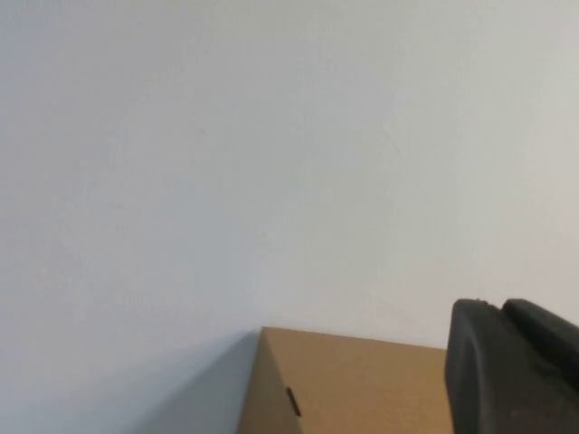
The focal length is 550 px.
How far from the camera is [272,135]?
1.430ft

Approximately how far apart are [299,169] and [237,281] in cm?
10.7

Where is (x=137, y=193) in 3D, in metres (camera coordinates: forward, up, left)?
(0.421, 0.022, 0.117)

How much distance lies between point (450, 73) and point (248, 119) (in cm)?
17.6

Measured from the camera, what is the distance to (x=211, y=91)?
0.417 meters

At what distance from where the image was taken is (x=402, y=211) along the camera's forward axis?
481 mm

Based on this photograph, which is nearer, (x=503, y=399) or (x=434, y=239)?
(x=503, y=399)

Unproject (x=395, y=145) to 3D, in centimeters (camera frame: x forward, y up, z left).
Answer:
(46.5, 6.6, -8.8)

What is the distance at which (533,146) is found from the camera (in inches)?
19.73

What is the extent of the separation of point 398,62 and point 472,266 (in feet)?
0.656

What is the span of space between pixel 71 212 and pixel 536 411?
1.292 ft

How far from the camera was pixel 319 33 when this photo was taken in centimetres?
42.7

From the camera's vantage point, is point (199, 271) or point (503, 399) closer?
point (503, 399)

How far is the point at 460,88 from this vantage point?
0.469m

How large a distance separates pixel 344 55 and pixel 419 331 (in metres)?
0.259

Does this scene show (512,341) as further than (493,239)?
No

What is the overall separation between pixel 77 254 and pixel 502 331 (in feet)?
1.248

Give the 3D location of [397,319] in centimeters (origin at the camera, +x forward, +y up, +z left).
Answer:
(50.7, -8.9, -9.8)

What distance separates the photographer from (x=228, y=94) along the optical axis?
420mm

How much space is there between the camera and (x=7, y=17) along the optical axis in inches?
14.84

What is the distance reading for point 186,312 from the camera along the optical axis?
1.491 feet
